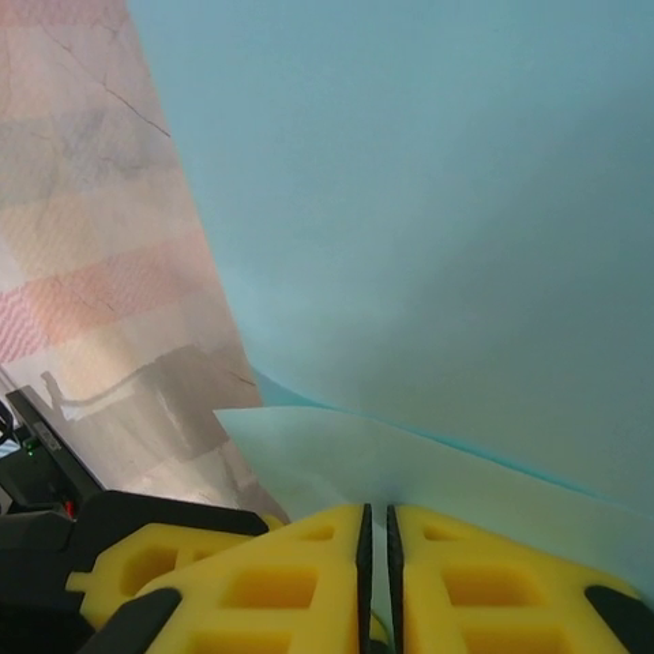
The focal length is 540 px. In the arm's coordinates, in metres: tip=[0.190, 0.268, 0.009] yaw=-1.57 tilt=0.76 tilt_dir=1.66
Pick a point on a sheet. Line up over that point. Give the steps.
Sheet: at (488, 205)
Spot straight below the gripper: (386, 526)
Offset right in the picture ≈ 0.014 m
Offset up in the picture ≈ 0.060 m
Picture right, in the arm's axes = (cos(yaw), sin(yaw)) = (cos(-1.57), sin(-1.57)) = (0.001, -1.000)
Picture up, in the arm's axes = (-sin(yaw), cos(yaw)) = (1.000, 0.001)
Move = offset right × picture right + offset up × picture up = 0.014 × (0.001, -1.000) + 0.060 × (1.000, 0.001) = (0.060, -0.014) m
Target = tip + move = (0.190, 0.268) + (0.060, -0.014) = (0.250, 0.254) m
Length of the move = √(0.060² + (-0.014)²) = 0.062 m
Lined up already (within 0.02 m)? 0.062 ≥ 0.02, so no
